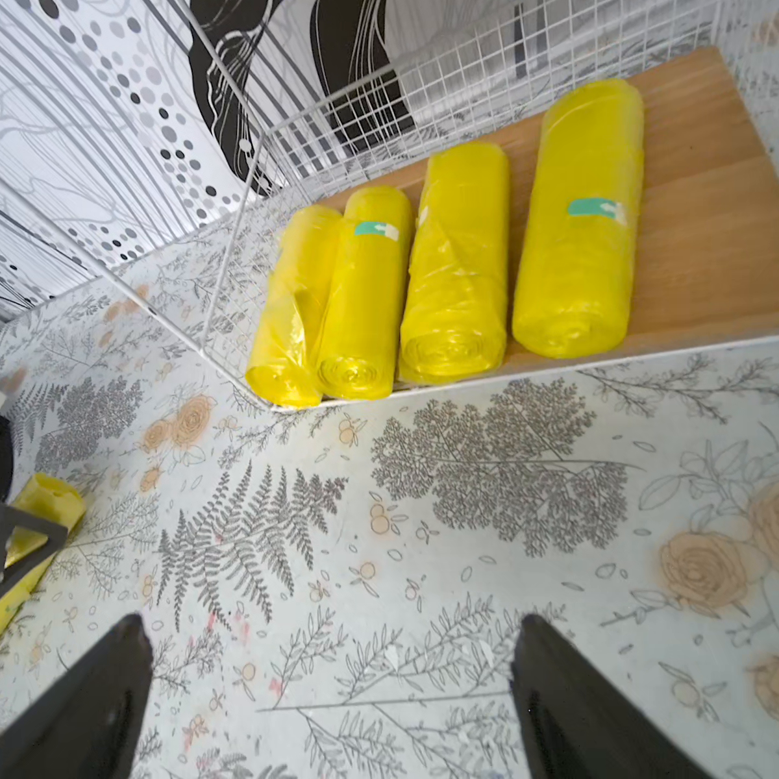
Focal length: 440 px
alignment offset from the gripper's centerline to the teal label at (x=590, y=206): right by 11.9 centimeters; up by 6.8 centimeters
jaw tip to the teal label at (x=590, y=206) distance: 20.8 centimeters
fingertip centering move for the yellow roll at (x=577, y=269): right by 10.9 centimeters; up by 4.5 centimeters
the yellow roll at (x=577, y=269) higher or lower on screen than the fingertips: higher
